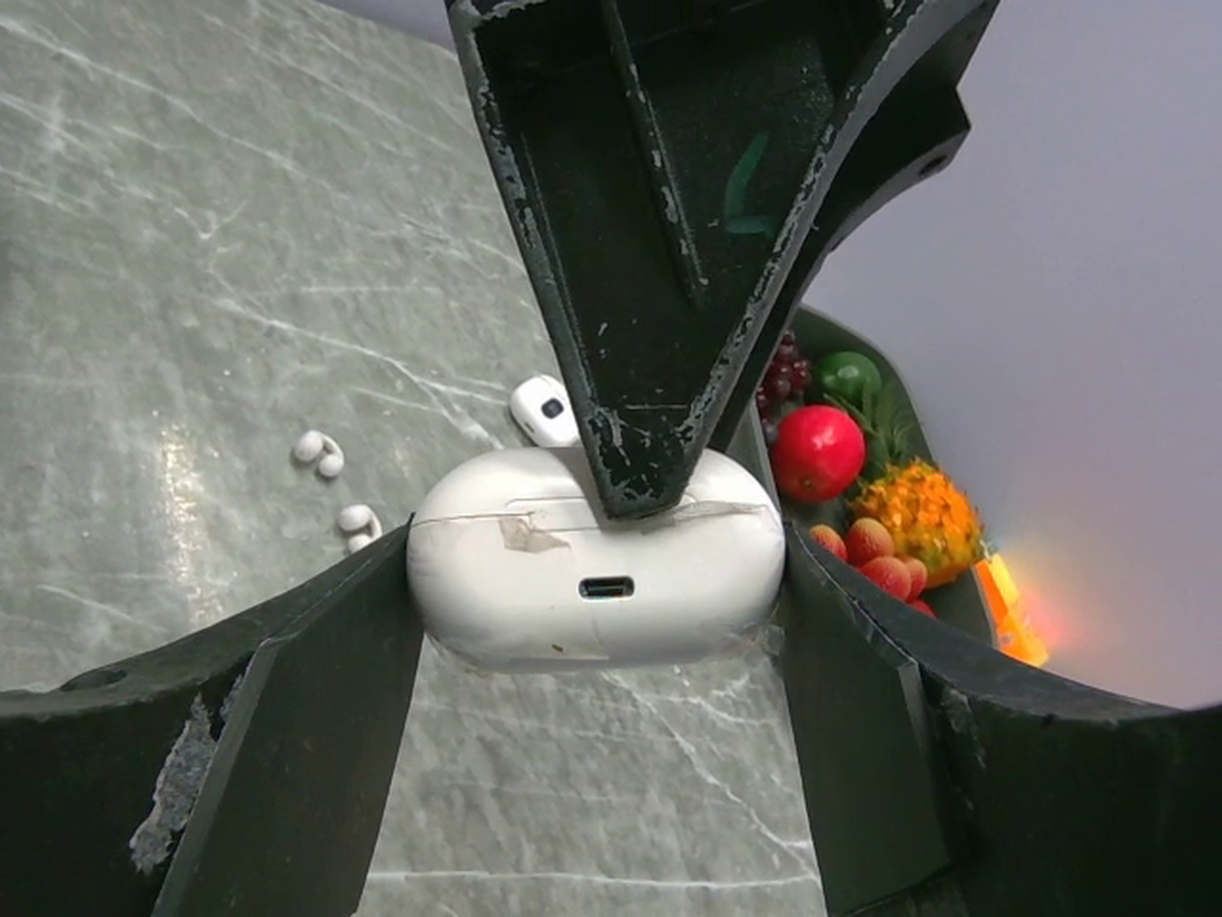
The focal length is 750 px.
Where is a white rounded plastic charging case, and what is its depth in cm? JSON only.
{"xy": [503, 575], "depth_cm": 12.3}
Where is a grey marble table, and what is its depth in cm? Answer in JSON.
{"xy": [170, 232], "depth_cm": 42.7}
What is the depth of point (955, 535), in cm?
61.0
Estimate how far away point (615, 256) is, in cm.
12.3
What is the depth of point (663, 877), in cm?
42.2
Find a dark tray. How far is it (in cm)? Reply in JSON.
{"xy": [898, 411], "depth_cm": 73.4}
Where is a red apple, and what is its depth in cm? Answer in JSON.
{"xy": [818, 451], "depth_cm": 60.6}
